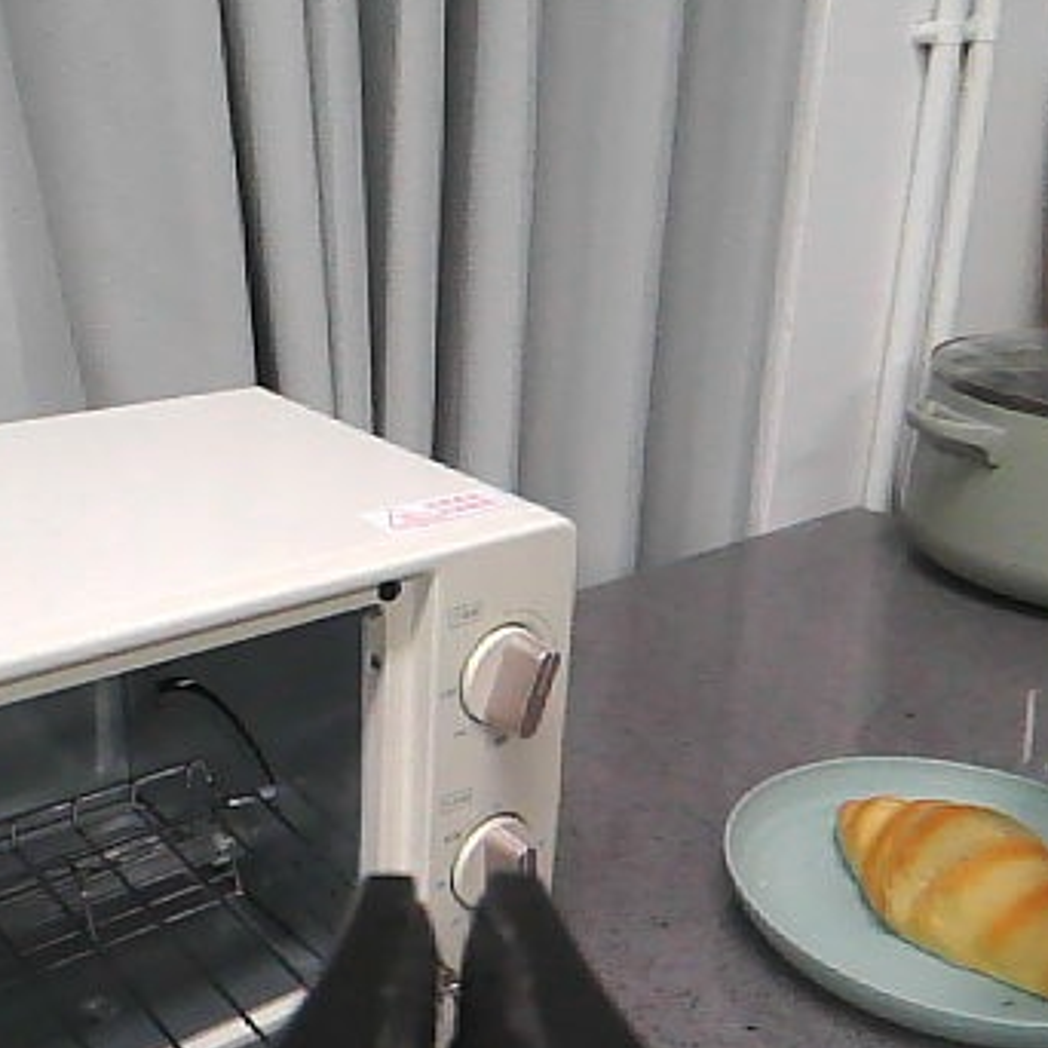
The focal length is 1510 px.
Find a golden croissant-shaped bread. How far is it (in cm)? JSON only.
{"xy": [954, 874], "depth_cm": 61.4}
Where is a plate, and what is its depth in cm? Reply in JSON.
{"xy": [798, 890], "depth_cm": 64.6}
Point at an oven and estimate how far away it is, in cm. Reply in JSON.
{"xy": [197, 684], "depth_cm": 58.1}
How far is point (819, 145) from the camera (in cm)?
100.5
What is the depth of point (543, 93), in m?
0.857
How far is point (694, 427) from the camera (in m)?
1.016
